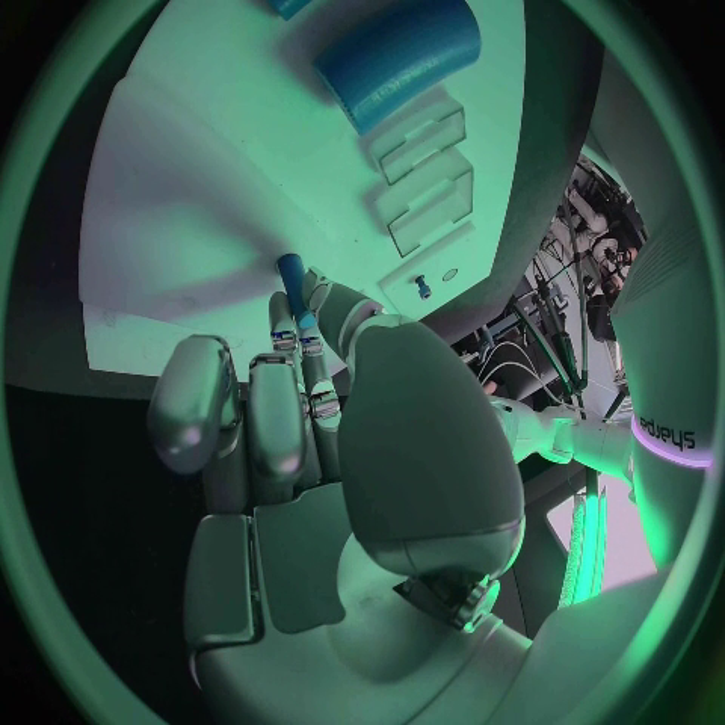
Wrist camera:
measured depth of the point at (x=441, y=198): 12.1 cm
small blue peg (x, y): (x=292, y=281)
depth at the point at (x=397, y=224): 13.0 cm
